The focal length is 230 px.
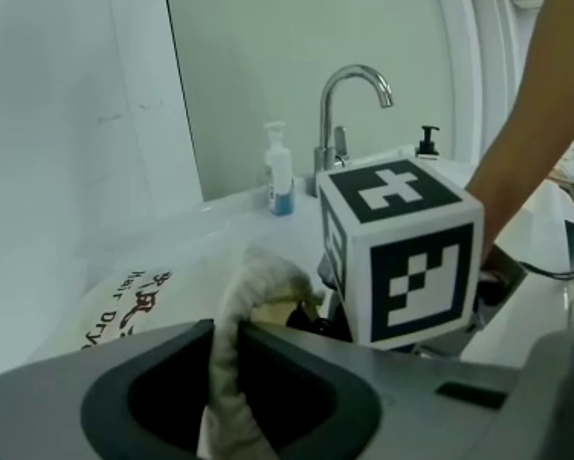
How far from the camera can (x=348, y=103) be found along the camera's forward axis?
0.75 meters

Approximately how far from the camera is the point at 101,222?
1.043ft

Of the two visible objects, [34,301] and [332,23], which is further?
[332,23]

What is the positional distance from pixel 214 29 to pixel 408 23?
90.2cm

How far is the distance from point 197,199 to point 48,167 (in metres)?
0.28

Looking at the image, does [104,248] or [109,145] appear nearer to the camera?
[109,145]

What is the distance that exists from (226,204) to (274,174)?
0.11m

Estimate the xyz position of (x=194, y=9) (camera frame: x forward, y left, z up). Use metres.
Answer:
(0.389, 0.193, 0.543)

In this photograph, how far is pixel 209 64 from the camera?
0.47 meters

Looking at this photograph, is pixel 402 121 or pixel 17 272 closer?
pixel 17 272

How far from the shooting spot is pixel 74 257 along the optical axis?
0.30 meters

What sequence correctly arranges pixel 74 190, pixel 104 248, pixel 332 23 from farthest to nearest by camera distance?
1. pixel 332 23
2. pixel 104 248
3. pixel 74 190

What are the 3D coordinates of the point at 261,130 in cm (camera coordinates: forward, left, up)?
(61.0, 6.2, 27.8)

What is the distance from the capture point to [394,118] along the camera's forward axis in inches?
35.08

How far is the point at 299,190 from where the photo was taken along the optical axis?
53.7cm

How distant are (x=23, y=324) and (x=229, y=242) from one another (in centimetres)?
49.5

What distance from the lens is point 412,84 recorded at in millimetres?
885

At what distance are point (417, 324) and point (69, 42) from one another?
0.51 meters

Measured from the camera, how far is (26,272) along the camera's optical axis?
0.26m

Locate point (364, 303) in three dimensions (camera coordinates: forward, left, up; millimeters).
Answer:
(103, -34, -32)

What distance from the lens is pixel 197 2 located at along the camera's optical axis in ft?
1.26

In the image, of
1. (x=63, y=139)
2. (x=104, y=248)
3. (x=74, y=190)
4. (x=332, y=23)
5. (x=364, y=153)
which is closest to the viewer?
(x=63, y=139)

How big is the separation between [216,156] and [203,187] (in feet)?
0.29
